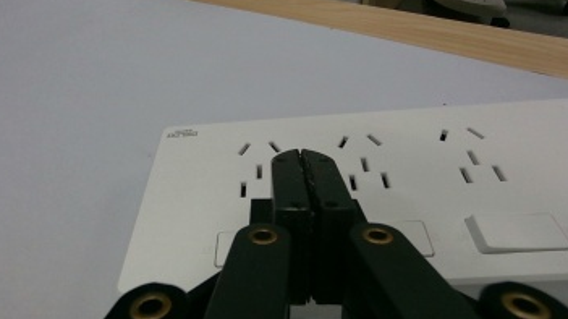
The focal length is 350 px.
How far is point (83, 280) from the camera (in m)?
0.147
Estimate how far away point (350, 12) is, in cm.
34.4
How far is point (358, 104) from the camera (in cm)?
21.1
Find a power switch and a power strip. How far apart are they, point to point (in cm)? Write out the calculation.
Power switch: pixel (518, 233), depth ≈ 11.6 cm
Power strip: pixel (486, 177), depth ≈ 13.5 cm
Gap in the image plane ≈ 1.8 cm
Depth gap = 13.5 - 11.6 = 1.9 cm
Straight-line distance = sqrt(gap in the image plane^2 + depth gap^2) = sqrt(1.8^2 + 1.9^2) = 2.6 cm
